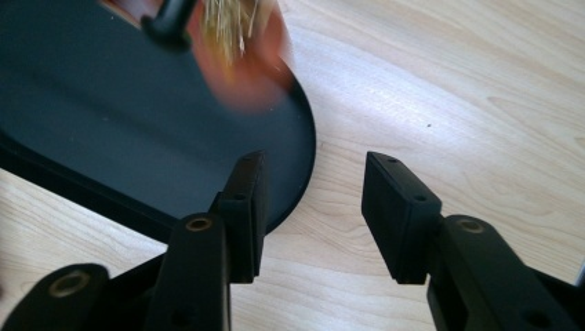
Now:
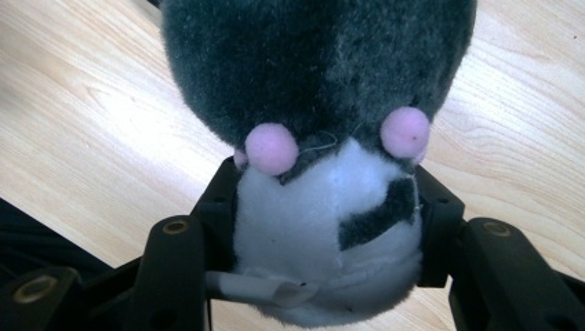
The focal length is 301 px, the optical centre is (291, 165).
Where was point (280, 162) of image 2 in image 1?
out of view
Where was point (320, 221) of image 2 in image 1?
out of view
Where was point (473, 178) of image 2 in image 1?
[367, 279]
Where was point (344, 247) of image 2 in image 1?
out of view
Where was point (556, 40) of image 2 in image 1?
[412, 130]
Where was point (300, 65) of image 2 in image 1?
out of view
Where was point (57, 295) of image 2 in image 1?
on the gripper
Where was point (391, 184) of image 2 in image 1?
out of view
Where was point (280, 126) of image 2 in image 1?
out of view
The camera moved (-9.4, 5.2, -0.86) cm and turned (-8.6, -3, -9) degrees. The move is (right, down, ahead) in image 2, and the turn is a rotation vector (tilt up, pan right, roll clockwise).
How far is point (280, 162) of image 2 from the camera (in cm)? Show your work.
In image 1: out of view, so can't triangulate
Depth by eye ≈ 6.7 cm
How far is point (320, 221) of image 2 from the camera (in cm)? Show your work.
In image 1: out of view, so can't triangulate
Depth by eye ≈ 6.8 cm
